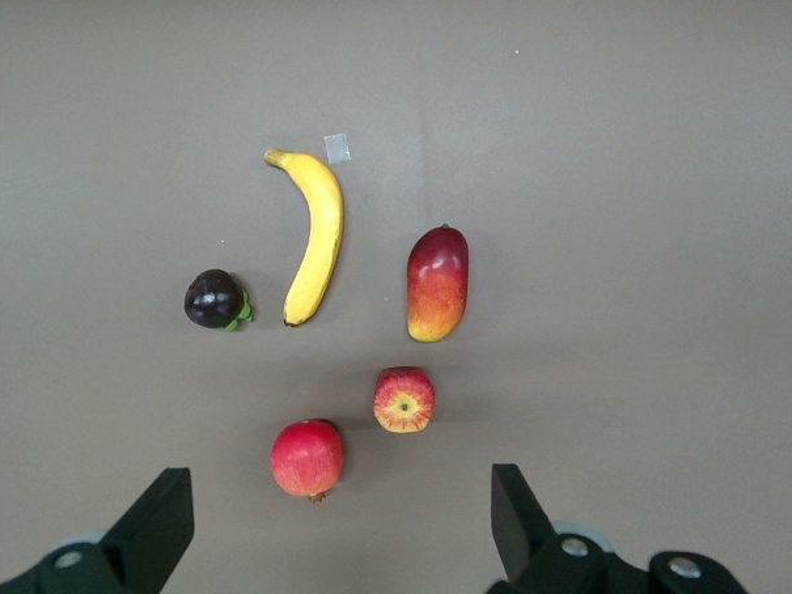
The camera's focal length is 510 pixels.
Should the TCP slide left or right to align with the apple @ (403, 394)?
Right.
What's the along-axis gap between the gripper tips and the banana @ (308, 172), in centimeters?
About 37.5 centimeters.
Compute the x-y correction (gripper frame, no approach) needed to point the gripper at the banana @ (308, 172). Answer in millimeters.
62 millimeters to the left, 148 millimeters up.
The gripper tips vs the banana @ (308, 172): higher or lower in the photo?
Lower.
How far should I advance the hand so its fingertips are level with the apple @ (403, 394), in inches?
About 13.5 inches.
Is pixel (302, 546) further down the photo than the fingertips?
Yes.
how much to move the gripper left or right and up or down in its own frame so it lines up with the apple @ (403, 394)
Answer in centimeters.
3.7 centimeters to the right, 7.8 centimeters down.
